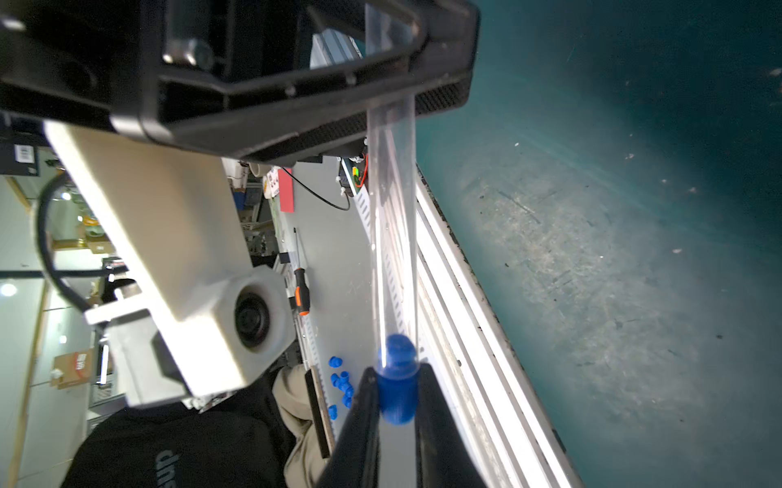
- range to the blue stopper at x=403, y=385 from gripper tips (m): 0.02
